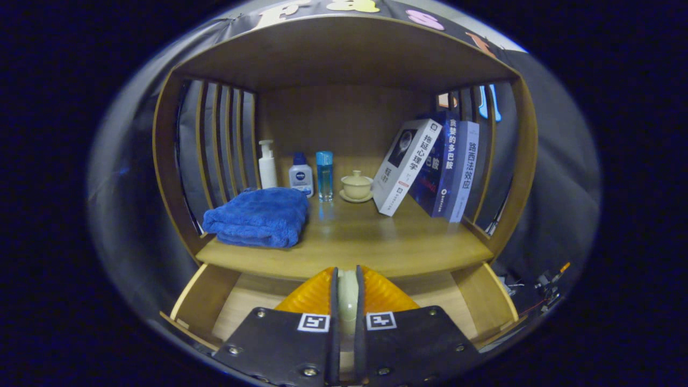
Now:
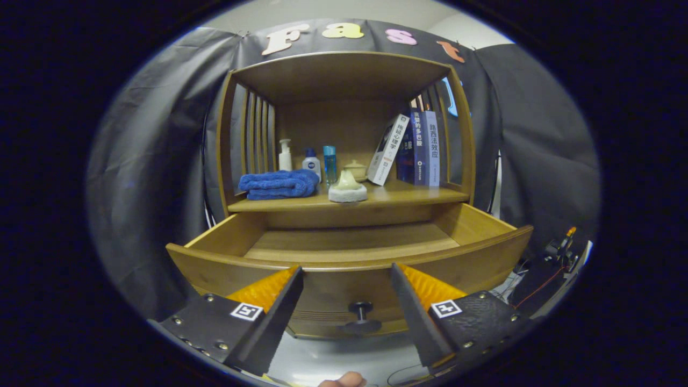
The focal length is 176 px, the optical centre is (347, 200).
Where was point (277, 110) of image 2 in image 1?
[257, 98]
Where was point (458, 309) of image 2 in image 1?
on the gripper
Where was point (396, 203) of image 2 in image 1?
[409, 275]
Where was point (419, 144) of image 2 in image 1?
[449, 166]
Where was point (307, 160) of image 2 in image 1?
[294, 169]
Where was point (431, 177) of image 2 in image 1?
[454, 211]
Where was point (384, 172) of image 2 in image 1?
[396, 201]
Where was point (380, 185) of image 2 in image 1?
[389, 215]
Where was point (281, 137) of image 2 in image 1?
[262, 133]
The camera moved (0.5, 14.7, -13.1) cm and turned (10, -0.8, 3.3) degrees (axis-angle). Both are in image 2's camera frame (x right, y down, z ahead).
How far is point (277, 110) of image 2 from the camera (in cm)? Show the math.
Same point in image 1: (257, 98)
Lens distortion: too large to triangulate
Depth ≈ 57.0 cm
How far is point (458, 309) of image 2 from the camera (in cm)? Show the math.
Same point in image 1: it moves with the camera, so can't triangulate
Depth ≈ 5.7 cm
